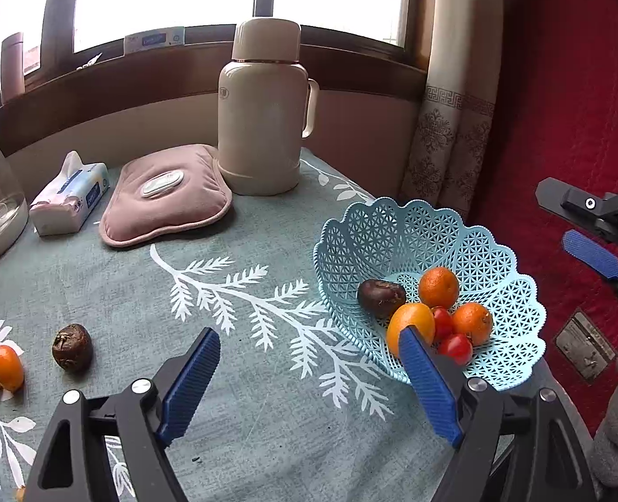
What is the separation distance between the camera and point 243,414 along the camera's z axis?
5.93 inches

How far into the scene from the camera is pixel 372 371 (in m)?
0.185

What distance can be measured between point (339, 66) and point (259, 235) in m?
0.536

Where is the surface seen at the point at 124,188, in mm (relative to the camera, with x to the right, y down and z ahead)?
(-250, -87, 300)

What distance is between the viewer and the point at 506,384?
0.128 meters

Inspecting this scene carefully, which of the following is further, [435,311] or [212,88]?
[212,88]

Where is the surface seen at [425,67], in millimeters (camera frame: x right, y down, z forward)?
(385, -613, 692)

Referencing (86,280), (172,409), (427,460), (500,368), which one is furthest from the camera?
(86,280)

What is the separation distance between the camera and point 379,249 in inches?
10.69

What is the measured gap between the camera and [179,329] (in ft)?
0.631

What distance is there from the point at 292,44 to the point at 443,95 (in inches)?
23.78

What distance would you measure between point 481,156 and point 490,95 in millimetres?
216

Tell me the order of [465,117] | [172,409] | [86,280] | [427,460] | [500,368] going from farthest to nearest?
[465,117] → [86,280] → [500,368] → [427,460] → [172,409]

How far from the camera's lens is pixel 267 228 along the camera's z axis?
302 millimetres

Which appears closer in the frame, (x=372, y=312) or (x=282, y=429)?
(x=282, y=429)

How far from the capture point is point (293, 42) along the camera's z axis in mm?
268

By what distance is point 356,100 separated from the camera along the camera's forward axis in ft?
2.123

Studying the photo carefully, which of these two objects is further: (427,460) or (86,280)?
(86,280)

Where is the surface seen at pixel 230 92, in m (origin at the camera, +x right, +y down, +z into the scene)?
(-0.096, -0.195, 0.284)

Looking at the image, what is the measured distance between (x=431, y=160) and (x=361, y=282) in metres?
0.701

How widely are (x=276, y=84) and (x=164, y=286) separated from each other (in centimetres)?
25.9

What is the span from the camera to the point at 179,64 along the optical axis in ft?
1.286

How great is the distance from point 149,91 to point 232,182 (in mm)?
300
